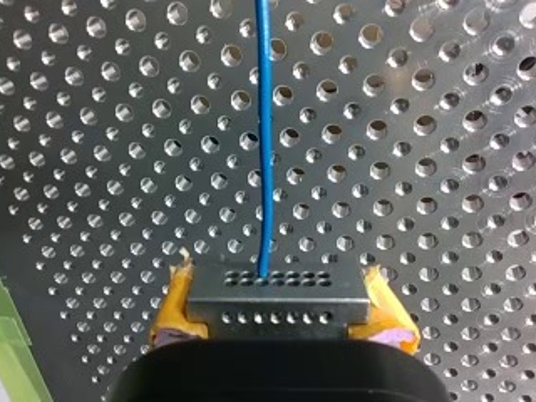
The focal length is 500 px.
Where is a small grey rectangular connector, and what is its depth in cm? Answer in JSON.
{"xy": [304, 304], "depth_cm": 12.0}
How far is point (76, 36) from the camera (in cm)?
23.2
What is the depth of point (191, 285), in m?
0.128
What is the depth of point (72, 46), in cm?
23.5
